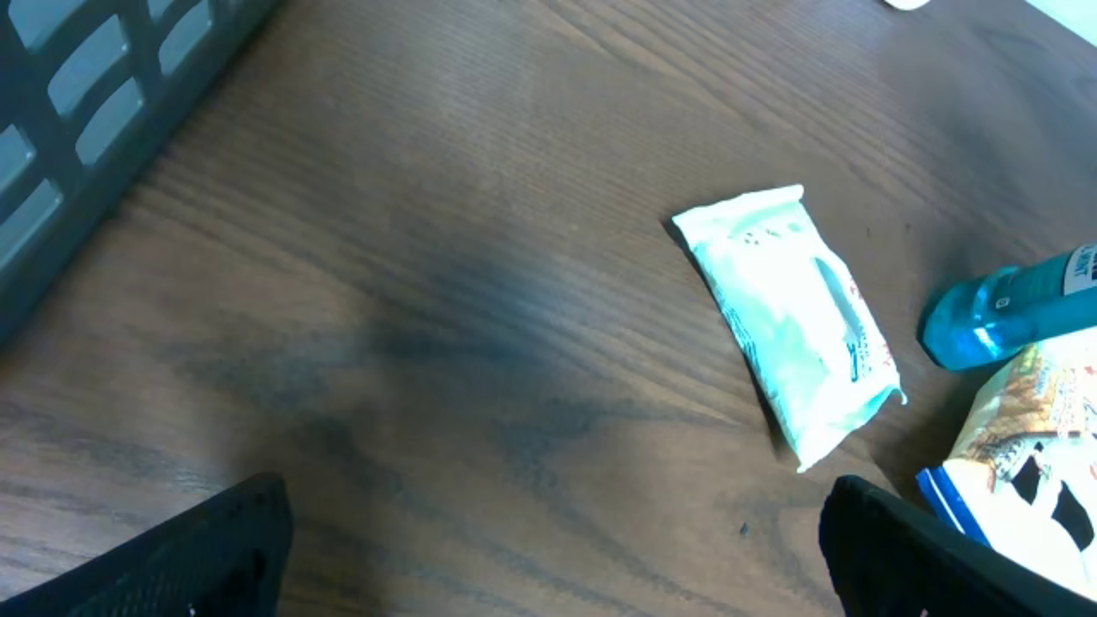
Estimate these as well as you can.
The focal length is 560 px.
Input: If you covered the half of the photo that does show the teal mouthwash bottle at (1025, 305), which half would stay visible, left or right?
Output: left
Input: Which direction of camera yaw, right or left, would bring the white wipes pack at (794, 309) closer to the middle of the image?
Output: right
Input: With pixel columns counted from the left edge, is the centre column minus the white wipes pack's column positive or negative?
Output: negative
Input: A hand reaching in from which edge of the photo is less likely to knock the teal mouthwash bottle at (1025, 305), left or right?
Output: left
